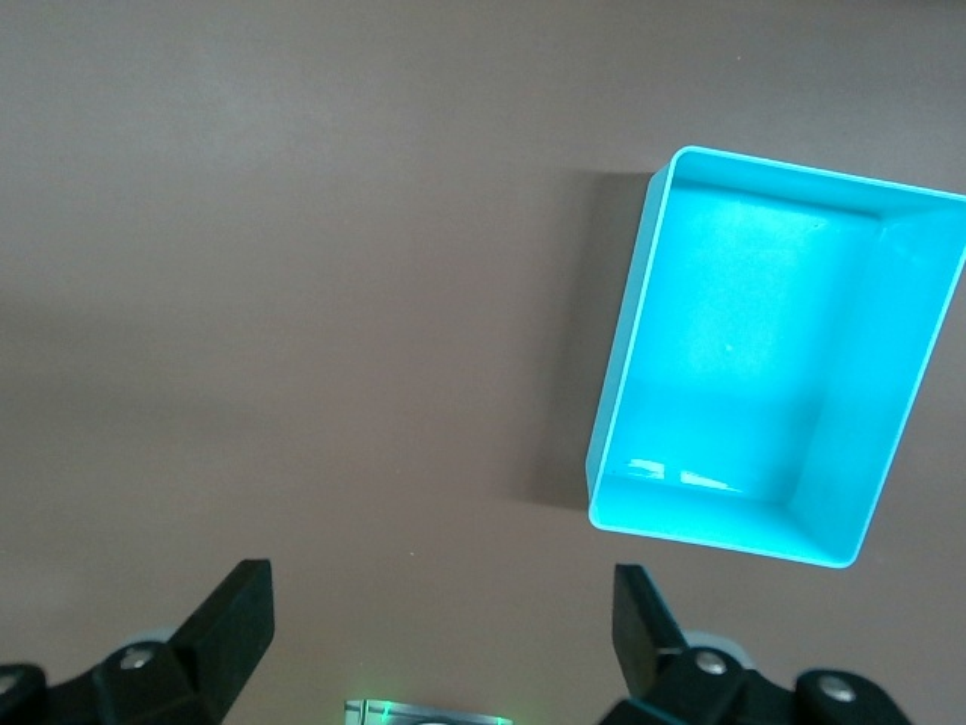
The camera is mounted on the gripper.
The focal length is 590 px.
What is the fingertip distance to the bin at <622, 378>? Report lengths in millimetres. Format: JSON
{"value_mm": 342}
